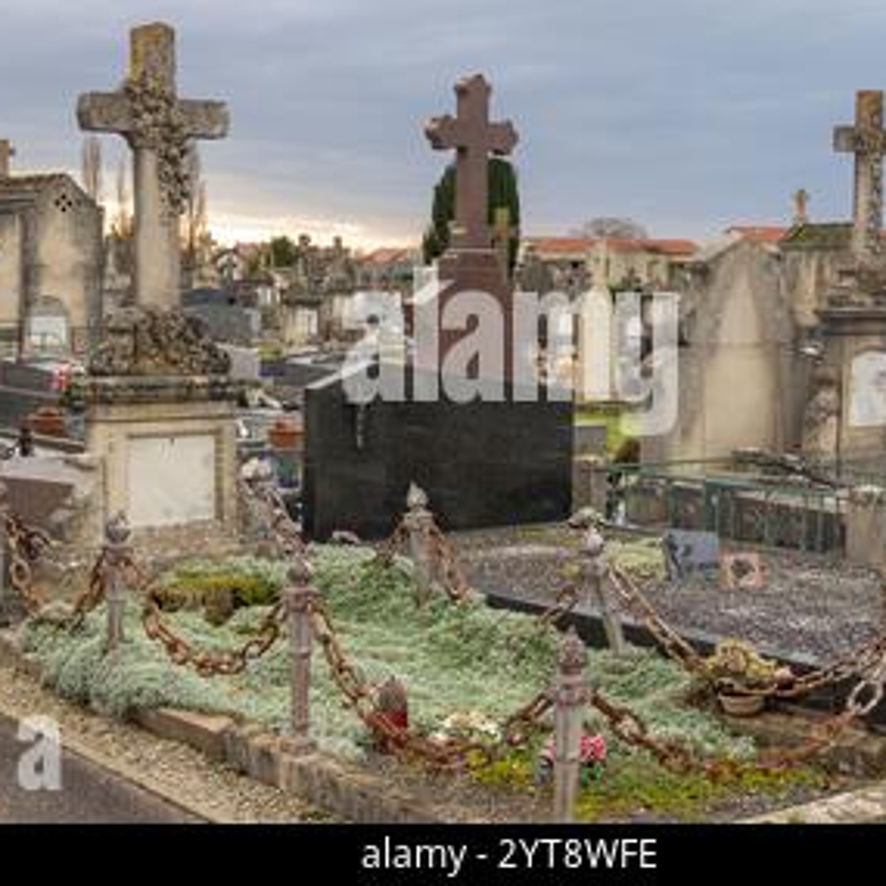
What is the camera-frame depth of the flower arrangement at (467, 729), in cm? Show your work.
Edge pixels: (432, 732), (502, 737)
True size across the line of sight ≈ 36.5 cm
Size in the image = sqrt((502 - 432)^2 + (737 - 732)^2) = 70 px
Focal length ≈ 1460 px
Distance = focal length * true size / size in the image = 1460 * 36.5 / 70 = 761.3 cm
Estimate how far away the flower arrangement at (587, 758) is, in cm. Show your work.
Edge pixels: (537, 758), (607, 758)
True size across the line of sight ≈ 34.1 cm
Size in the image = 607 - 537 = 70 px
Distance = focal length * true size / size in the image = 1460 * 34.1 / 70 = 711.2 cm
